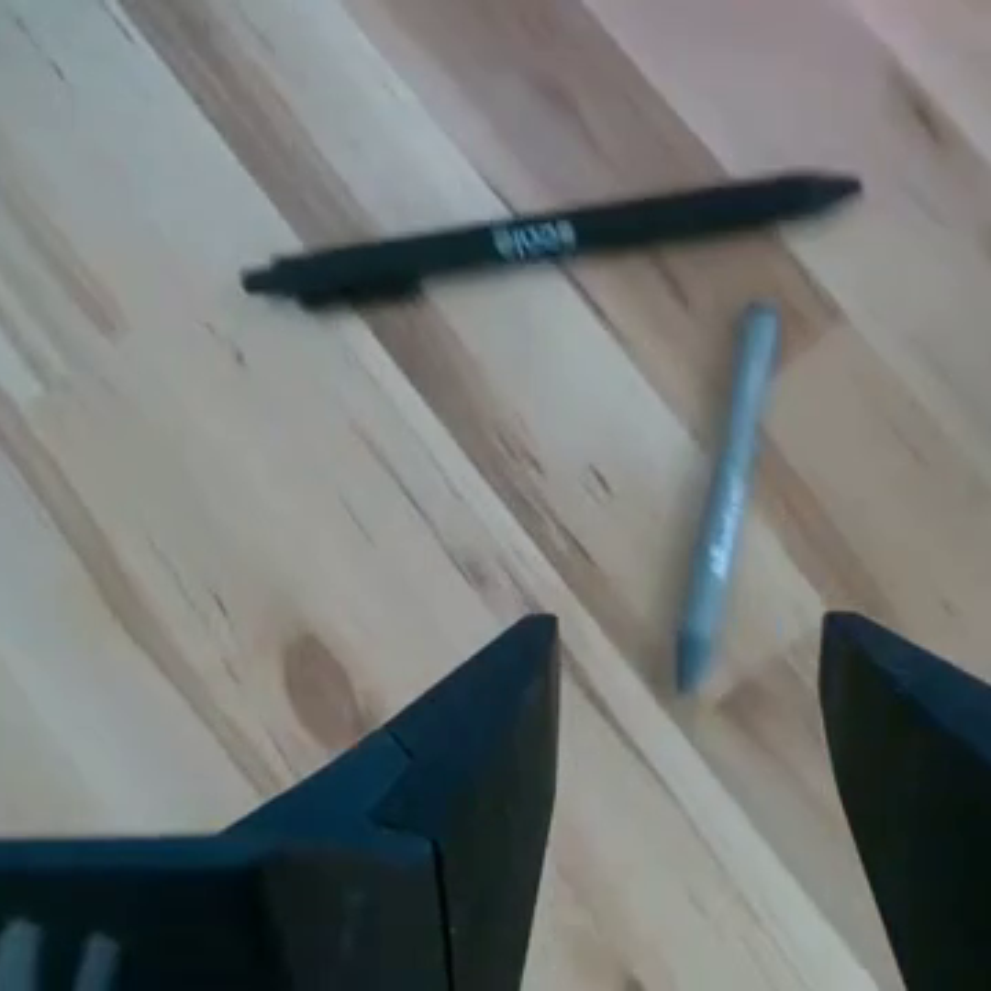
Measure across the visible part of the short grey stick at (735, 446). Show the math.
Real size ≈ 8.8 cm
Endpoints: (689, 691), (763, 305)
Apparent size = √((763 - 689)² + (691 - 305)²) = 393 px
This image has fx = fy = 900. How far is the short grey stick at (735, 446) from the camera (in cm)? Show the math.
Depth = focal length × real size / apparent size = 900 × 8.8 / 393 = 20.2 cm
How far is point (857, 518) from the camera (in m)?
0.199
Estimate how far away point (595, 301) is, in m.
0.208
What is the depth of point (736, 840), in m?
0.202
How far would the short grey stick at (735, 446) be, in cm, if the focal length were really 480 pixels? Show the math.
Depth = focal length × real size / apparent size = 480 × 8.8 / 393 = 10.7 cm
